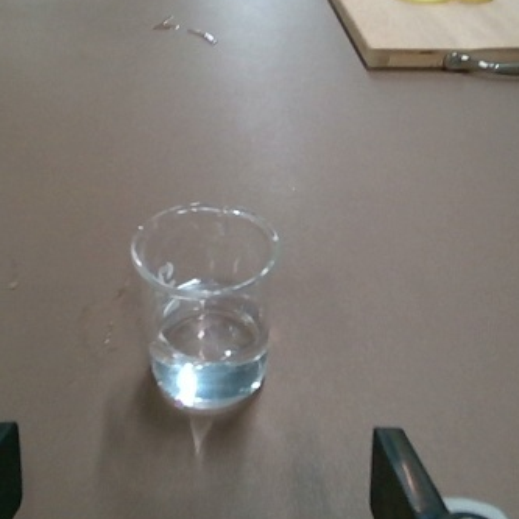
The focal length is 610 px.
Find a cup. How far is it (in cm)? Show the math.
Pixel: (203, 259)
Endpoints: (144, 302), (266, 314)
Apparent span = √((266 - 144)² + (314 - 302)²) = 123 px
Real span ≈ 5.3 cm
Depth = focal length × real span / apparent span = 610 × 5.3 / 123 = 26.3 cm
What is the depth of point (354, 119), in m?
0.406
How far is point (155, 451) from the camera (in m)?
0.203
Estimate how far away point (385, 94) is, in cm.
43.9
